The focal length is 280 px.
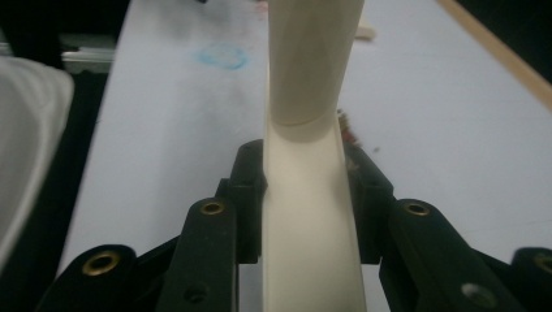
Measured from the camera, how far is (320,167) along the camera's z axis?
93mm

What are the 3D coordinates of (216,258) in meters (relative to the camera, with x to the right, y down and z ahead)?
(-0.012, 0.020, 0.056)

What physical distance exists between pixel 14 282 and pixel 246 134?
0.19m

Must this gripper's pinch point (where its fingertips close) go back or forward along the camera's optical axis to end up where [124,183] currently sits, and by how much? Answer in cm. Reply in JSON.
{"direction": "forward", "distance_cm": 8.3}

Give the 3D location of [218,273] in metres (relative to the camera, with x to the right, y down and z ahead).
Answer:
(-0.011, 0.022, 0.052)

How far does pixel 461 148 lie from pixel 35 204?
0.38m

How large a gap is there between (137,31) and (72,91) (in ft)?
0.32

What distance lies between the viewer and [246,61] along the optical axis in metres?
0.30

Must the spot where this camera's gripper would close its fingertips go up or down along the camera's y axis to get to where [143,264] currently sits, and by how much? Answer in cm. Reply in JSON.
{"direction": "down", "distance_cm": 1.8}

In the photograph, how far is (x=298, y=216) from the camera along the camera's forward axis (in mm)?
82

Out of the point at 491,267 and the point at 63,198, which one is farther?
the point at 63,198

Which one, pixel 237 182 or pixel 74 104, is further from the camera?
pixel 74 104

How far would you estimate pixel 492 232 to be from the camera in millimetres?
223

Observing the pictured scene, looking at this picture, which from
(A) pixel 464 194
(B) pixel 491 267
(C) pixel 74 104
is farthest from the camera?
(C) pixel 74 104

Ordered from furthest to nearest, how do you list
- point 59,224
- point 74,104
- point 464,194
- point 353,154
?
point 74,104 > point 464,194 > point 59,224 > point 353,154

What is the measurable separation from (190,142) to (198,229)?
0.17 m

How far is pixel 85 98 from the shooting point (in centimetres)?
30.6

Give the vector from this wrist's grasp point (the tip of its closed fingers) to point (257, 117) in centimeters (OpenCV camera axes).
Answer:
(-2.5, -4.1, 14.3)

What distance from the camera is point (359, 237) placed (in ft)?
0.27

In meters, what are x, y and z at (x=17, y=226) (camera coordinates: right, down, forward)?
(-0.188, 0.052, 0.205)

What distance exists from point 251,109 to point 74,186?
165 millimetres

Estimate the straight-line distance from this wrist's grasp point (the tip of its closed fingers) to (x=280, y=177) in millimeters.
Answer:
23

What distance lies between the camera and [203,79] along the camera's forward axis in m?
0.27

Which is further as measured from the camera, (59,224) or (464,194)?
(464,194)

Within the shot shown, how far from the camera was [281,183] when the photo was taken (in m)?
0.09

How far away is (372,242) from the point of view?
81 mm

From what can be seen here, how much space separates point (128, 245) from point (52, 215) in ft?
0.32
